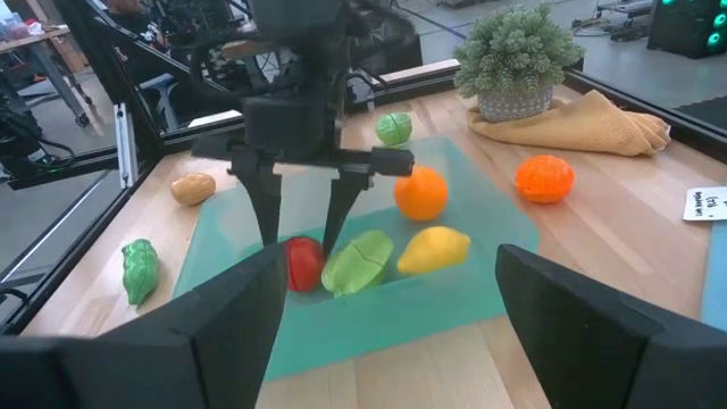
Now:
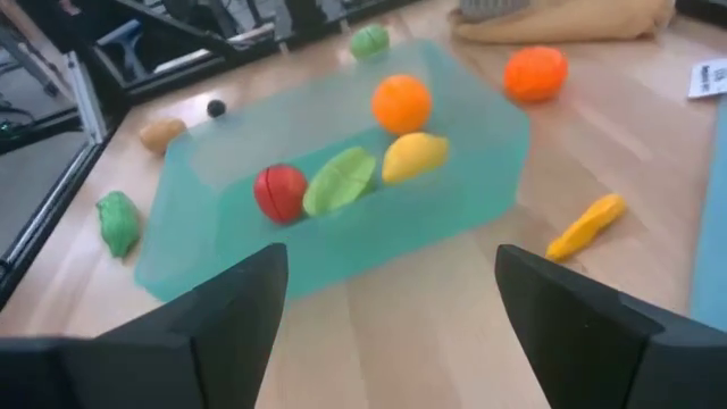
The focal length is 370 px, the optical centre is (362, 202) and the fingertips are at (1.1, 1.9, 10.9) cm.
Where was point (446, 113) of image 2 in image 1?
[462, 205]
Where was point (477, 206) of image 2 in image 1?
[487, 301]
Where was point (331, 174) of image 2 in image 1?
[351, 254]
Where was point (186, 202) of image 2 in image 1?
[211, 261]
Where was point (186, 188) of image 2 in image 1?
[213, 247]
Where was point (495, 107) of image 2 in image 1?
[508, 212]
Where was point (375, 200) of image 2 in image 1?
[394, 287]
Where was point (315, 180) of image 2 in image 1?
[335, 257]
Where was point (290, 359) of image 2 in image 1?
out of view
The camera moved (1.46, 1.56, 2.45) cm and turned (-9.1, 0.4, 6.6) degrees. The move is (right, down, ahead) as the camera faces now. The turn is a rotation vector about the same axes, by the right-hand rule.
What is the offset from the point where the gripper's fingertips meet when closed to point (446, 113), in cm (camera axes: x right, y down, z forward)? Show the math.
Same point in image 1: (462, 205)
Lens distortion: small, but the shift is too small to rely on once the turn is undone
Depth ≈ 34.1 cm
Right of the camera = (x − centre x) × depth ÷ focal length = (446 − 362) × 34.1 ÷ 370 = 7.7 cm
Down from the camera = (y − centre y) × depth ÷ focal length = (113 − 202) × 34.1 ÷ 370 = -8.2 cm
From the fingertips = (right, down, depth) − fingertips = (7.7, -8.2, 34.1) − (1.1, 1.9, 10.9) = (6.6, -10.1, 23.2) cm
Between the fingers? no
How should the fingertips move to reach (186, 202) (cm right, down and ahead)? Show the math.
Same point in image 1: (211, 261)
Lens distortion: small
Corrected for the turn = (211, 261) rotated by (9.1, -0.4, -6.6) degrees = (215, 219)
Disparity in x = 215 − 186 = 29 px
Pixels from centre = 215 − 362 = -147 px
Depth = (focal length × move right − pixels from centre × move ahead) ÷ disparity = (370 × 1.46 − (-147) × 2.45) ÷ 29 = (540.2 − (-360.15)) ÷ 29 = 900.35 ÷ 29 = 31.0 cm
Right of the camera = (x − centre x) × depth ÷ focal length = (186 − 362) × 31.0 ÷ 370 = -14.7 cm
Down from the camera = (y − centre y) × depth ÷ focal length = (202 − 202) × 31.0 ÷ 370 = 0.0 cm
From the fingertips = (right, down, depth) − fingertips = (-14.7, 0.0, 31.0) − (1.1, 1.9, 10.9) = (-15.8, -1.9, 20.1) cm
Between the fingers? no
